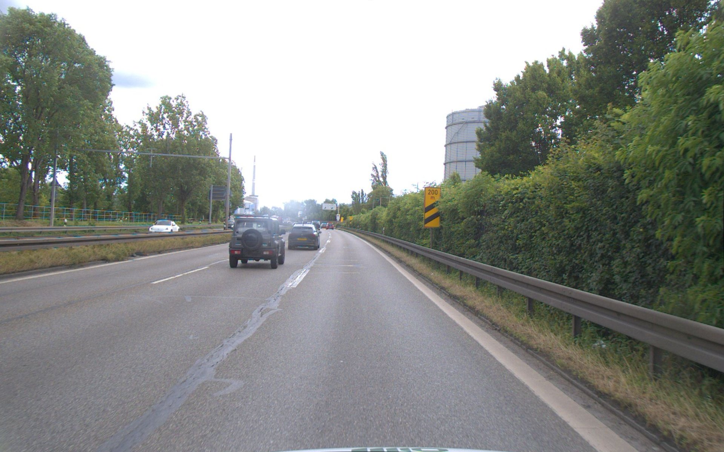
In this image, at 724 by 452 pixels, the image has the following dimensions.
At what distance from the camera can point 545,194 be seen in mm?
10996

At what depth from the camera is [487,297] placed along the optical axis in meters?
12.2

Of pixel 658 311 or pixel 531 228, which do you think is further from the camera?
pixel 531 228

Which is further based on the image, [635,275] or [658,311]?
[635,275]

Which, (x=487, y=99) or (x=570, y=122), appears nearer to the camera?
(x=570, y=122)

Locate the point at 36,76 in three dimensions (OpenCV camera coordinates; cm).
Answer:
(-2182, -913, 4003)

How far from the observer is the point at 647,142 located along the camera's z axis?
648 cm

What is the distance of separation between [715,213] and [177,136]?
3054 inches

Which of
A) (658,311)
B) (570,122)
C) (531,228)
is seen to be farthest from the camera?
(570,122)

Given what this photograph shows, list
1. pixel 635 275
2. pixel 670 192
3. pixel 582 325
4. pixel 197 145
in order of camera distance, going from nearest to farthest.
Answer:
1. pixel 670 192
2. pixel 635 275
3. pixel 582 325
4. pixel 197 145

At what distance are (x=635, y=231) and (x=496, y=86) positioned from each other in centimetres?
2448

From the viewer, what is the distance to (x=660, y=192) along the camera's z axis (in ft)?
19.1

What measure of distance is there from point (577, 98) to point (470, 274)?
25.4 feet

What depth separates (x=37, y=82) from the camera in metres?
40.7

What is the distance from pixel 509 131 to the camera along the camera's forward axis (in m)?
29.4

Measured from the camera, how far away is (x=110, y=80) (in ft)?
151

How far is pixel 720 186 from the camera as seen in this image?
5199 mm

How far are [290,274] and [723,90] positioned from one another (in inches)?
586

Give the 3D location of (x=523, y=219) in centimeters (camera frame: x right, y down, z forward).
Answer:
(330, -5, 1286)

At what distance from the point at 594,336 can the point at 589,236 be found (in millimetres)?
1776

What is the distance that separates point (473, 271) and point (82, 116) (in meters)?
37.5

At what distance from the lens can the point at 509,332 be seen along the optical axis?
28.9ft

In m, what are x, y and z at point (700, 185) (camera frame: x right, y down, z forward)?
(3.01, -0.32, 5.51)
